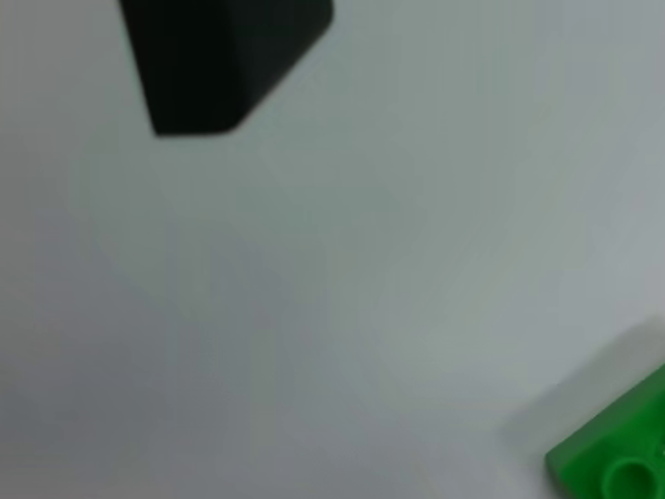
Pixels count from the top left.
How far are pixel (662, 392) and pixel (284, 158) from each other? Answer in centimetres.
Approximately 7.0cm.

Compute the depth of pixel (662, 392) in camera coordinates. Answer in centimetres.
Approximately 17.8cm.

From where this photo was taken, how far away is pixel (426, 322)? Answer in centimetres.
Approximately 18.6cm.

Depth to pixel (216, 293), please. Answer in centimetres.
Approximately 18.5cm.

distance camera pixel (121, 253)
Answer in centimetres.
Approximately 18.5cm.

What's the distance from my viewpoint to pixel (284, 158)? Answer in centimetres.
Approximately 18.4cm.

